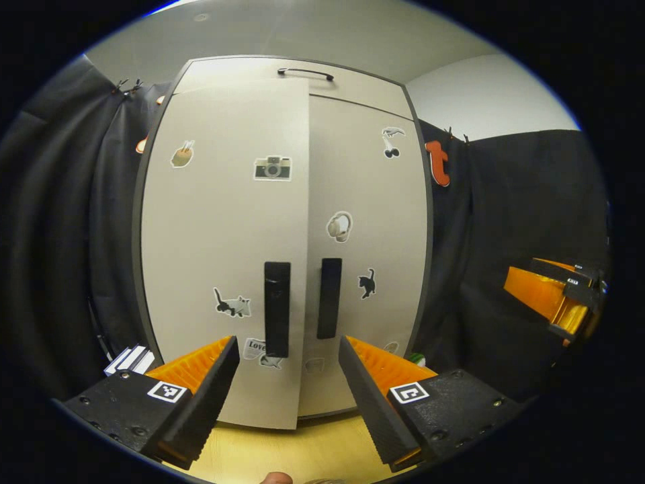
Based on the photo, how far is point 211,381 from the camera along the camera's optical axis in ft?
0.249

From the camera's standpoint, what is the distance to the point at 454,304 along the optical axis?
40.04 inches

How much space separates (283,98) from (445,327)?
1.366m

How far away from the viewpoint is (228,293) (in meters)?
0.250

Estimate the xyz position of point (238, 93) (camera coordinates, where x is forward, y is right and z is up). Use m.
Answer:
(0.234, -0.116, 0.262)

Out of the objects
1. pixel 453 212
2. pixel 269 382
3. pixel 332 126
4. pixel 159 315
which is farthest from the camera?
pixel 453 212

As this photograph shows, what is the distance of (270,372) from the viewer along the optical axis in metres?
0.262

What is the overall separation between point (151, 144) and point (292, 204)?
253 mm

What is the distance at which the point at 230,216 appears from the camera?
0.802 ft

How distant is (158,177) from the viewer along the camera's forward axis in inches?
8.79

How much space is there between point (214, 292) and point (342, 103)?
437 mm

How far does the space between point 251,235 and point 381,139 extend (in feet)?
1.037

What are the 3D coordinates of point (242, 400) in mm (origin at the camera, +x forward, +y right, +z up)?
(259, -126, -320)

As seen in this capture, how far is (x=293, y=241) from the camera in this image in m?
0.257

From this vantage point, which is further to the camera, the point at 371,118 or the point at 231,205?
the point at 371,118

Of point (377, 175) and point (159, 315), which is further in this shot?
point (377, 175)

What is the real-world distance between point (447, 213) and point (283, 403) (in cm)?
107.6

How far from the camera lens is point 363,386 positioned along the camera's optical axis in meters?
0.086

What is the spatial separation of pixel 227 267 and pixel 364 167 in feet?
0.943

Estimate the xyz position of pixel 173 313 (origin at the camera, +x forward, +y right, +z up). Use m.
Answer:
(0.238, -0.210, -0.118)

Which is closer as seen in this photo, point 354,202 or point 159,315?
point 159,315

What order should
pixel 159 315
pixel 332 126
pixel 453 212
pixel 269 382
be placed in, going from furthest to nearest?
1. pixel 453 212
2. pixel 332 126
3. pixel 269 382
4. pixel 159 315

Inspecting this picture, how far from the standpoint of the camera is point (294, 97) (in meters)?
0.248
